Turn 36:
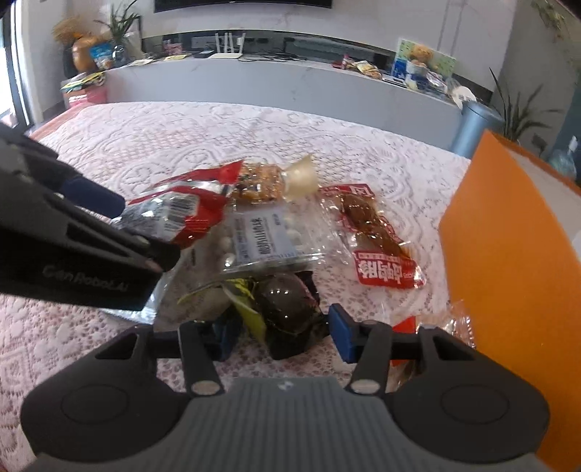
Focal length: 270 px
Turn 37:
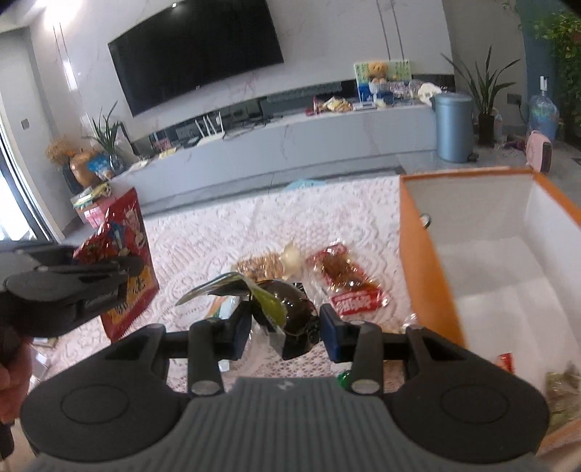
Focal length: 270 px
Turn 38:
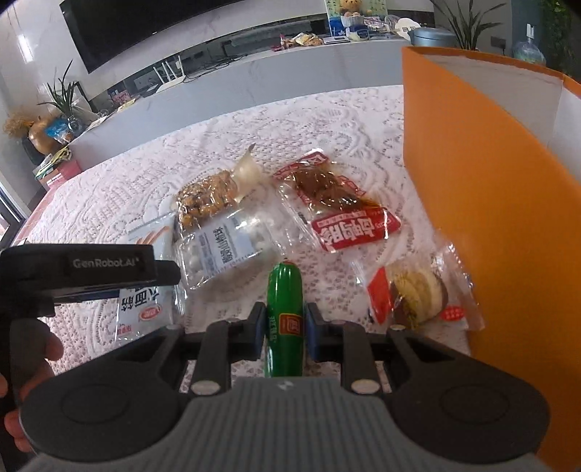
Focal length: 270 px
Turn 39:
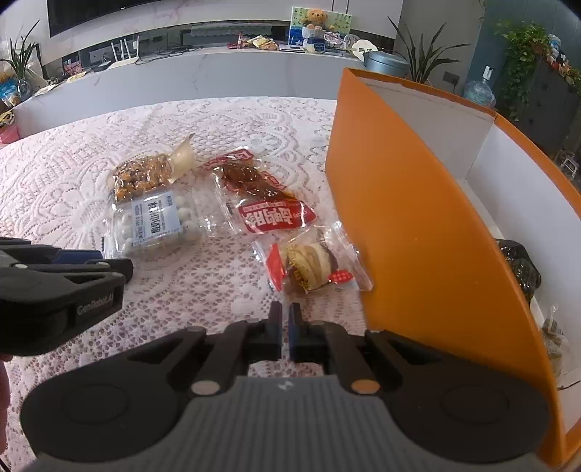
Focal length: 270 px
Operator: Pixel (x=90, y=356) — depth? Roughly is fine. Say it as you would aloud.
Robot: Fourteen centimetres
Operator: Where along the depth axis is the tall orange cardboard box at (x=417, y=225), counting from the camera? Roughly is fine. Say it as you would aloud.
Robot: Twelve centimetres
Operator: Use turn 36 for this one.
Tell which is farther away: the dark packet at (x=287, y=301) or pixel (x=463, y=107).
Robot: Pixel (x=463, y=107)
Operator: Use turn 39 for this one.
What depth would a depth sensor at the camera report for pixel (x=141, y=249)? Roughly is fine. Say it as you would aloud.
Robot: Nineteen centimetres
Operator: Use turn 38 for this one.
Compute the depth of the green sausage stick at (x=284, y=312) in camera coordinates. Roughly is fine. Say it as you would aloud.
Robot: Thirteen centimetres
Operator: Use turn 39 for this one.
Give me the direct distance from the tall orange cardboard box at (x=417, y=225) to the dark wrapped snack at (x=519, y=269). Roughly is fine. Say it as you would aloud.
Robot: Seventeen centimetres
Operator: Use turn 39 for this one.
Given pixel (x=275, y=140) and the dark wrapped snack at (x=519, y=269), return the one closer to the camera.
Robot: The dark wrapped snack at (x=519, y=269)
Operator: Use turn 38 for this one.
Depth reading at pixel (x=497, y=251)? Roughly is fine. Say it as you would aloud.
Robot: Ten centimetres
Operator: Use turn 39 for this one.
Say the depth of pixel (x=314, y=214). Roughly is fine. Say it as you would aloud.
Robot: Twenty-four centimetres
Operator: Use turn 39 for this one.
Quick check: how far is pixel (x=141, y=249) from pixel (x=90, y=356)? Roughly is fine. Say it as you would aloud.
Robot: Nine centimetres
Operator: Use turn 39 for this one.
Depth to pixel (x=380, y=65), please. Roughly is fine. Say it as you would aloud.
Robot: One hundred twenty centimetres
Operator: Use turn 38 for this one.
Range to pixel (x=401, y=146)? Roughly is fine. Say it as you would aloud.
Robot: Twenty-six centimetres
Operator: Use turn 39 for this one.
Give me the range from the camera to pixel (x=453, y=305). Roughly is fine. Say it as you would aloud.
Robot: Nine centimetres
